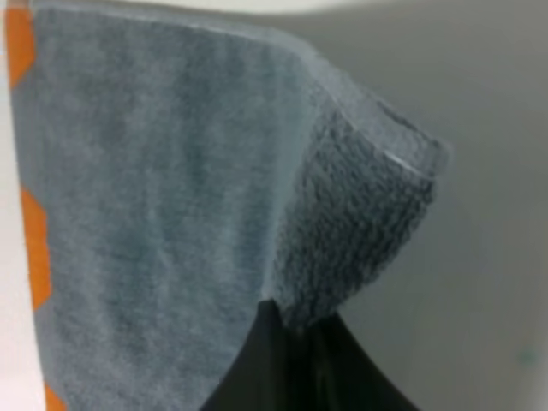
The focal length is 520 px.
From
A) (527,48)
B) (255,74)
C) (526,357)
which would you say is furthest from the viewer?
(255,74)

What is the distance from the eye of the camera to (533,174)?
9.11 inches

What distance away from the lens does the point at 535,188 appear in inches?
9.18

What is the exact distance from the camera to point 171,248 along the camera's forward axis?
0.29m

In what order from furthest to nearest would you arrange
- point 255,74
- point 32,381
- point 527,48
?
1. point 32,381
2. point 255,74
3. point 527,48

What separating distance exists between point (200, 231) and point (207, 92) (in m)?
0.07

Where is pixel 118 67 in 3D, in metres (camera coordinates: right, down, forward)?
(-0.084, -0.074, 0.281)

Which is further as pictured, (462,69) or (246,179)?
(246,179)

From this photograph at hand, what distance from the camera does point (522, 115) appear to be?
22.6cm

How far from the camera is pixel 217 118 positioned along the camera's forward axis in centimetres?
26.6

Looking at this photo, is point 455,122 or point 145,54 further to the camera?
point 145,54

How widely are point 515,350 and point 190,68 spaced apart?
0.21 meters

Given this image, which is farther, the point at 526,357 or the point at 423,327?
the point at 423,327

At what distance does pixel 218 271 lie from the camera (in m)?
0.28

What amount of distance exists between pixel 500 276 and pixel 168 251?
0.17 meters

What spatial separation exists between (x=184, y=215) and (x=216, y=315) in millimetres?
59

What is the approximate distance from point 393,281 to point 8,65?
24.7 cm

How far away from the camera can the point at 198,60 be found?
26.2cm

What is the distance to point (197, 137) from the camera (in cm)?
27.3

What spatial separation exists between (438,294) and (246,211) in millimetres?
106

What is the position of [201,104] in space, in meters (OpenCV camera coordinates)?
(-0.038, -0.052, 0.267)

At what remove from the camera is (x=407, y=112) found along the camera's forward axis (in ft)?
0.79

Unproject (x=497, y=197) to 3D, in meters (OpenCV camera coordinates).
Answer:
(0.101, -0.004, 0.239)
